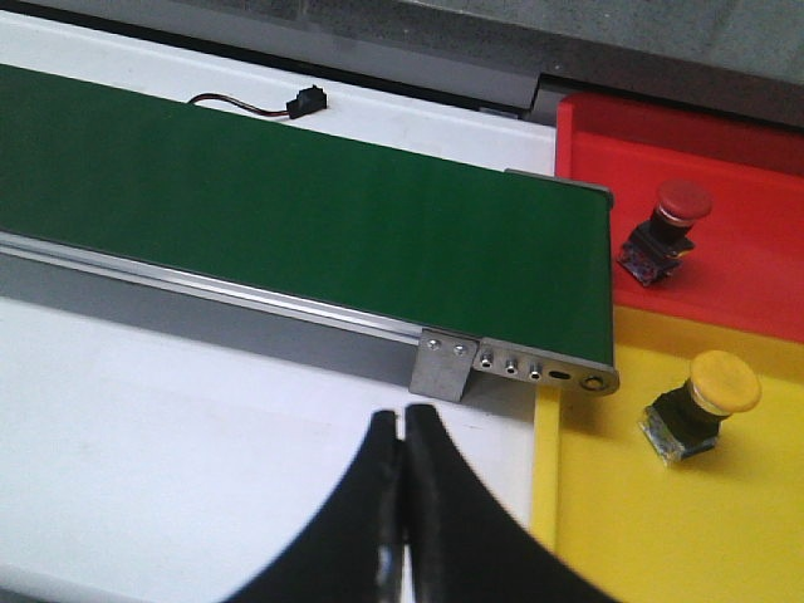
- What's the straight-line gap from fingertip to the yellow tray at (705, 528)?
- 0.313 m.
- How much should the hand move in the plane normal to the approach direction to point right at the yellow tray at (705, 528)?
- Right: 0.174 m, down: 0.184 m.
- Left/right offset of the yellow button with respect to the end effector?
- Right: 0.177 m.
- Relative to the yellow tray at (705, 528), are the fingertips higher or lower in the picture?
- Higher.
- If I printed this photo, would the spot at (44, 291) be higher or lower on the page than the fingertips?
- Higher.
